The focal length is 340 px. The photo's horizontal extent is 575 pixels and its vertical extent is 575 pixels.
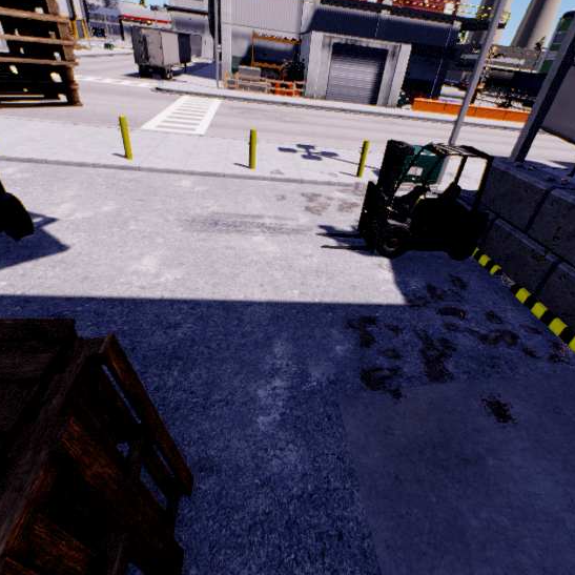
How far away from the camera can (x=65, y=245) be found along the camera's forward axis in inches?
258

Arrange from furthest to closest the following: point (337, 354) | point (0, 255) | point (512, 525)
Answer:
point (0, 255)
point (337, 354)
point (512, 525)

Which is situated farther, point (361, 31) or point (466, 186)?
point (361, 31)

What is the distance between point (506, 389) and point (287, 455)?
9.36 feet

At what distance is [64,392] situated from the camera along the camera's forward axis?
68.7 inches

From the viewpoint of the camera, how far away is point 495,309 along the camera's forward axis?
6.16 meters

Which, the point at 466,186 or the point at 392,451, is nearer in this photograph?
the point at 392,451

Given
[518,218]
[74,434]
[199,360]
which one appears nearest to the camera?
[74,434]

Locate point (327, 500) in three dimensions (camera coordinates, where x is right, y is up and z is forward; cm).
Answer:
(38, -205, 311)

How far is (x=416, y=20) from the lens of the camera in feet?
120

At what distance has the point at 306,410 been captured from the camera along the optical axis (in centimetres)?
394

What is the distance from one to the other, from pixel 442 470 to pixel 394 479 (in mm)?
510

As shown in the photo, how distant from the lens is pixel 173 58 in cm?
3703

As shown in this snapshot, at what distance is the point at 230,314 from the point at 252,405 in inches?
68.5

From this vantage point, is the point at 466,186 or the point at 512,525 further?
the point at 466,186

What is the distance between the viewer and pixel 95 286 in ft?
18.3

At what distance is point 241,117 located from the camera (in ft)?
71.1

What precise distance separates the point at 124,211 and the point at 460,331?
7.61 m

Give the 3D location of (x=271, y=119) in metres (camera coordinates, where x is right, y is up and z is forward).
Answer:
(-1.00, 10.69, 22.24)

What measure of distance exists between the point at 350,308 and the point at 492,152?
20.4 metres

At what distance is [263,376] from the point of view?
4.31m

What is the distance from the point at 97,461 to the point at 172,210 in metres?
7.46

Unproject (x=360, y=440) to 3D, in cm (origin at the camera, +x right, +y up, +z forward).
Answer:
(81, -172, 365)
